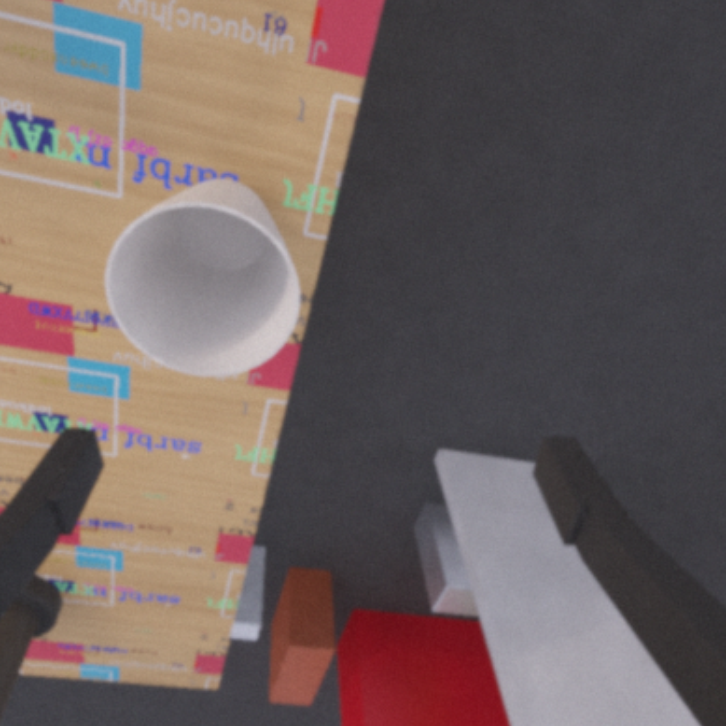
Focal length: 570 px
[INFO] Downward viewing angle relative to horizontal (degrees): 56°
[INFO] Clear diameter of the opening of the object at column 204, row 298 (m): 0.083 m
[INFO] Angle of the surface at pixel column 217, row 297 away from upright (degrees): 11°
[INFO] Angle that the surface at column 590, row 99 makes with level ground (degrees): 0°
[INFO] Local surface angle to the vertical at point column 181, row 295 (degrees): 11°
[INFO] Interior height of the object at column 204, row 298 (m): 0.084 m
